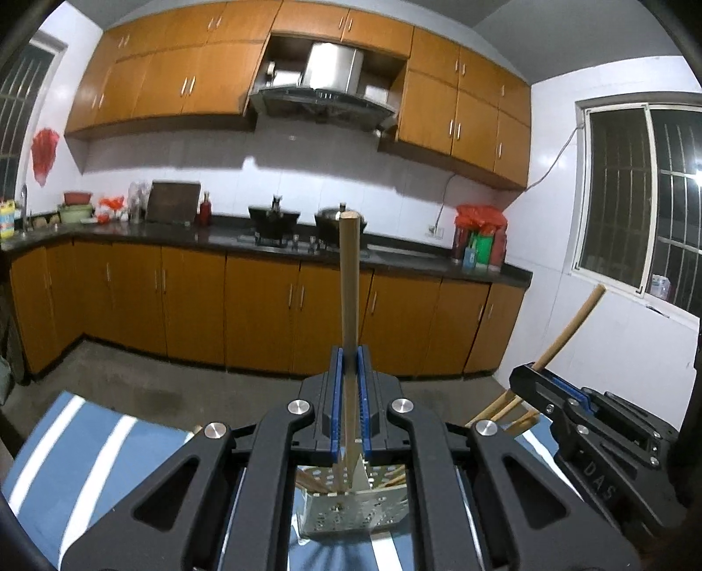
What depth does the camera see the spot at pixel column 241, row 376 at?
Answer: 1.43 m
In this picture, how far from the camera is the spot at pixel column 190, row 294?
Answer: 1.25 m
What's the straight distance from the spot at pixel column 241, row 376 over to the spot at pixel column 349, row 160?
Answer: 1.57 m
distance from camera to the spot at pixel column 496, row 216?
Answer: 1.86 m
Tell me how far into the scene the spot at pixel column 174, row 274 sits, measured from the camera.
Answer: 1.20 m
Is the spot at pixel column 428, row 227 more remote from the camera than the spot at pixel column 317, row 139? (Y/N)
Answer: Y
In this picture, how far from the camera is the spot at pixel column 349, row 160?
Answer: 1.75 m
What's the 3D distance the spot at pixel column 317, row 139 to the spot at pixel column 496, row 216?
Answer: 1.46 m
